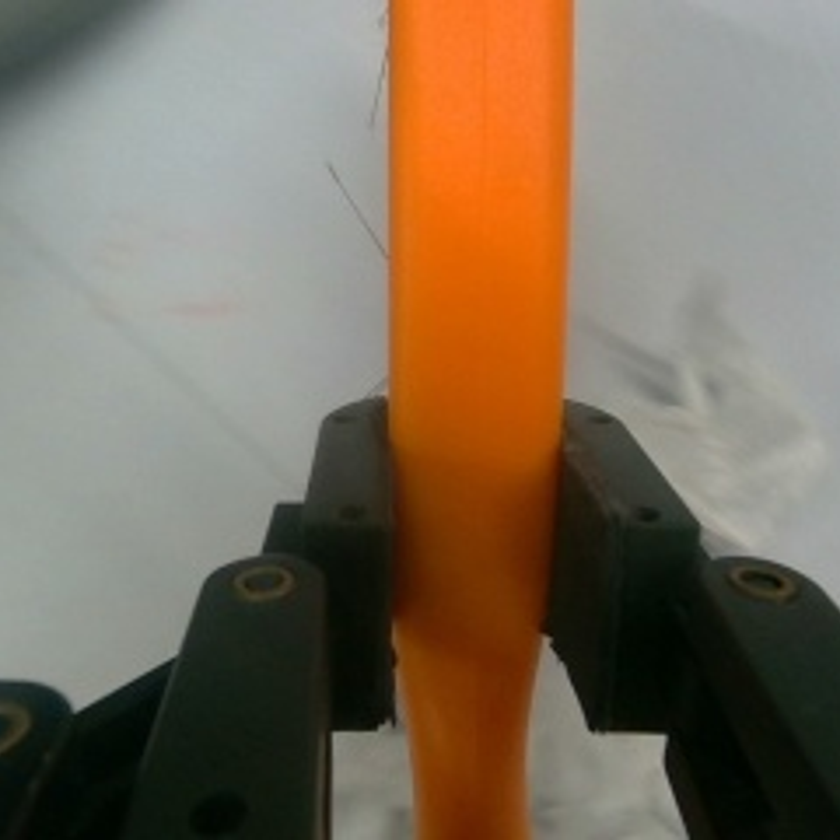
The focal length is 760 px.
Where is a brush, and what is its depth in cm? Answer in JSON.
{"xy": [481, 264], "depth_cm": 8.8}
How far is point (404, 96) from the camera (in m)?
0.086
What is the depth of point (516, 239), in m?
0.087
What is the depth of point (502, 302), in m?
0.088
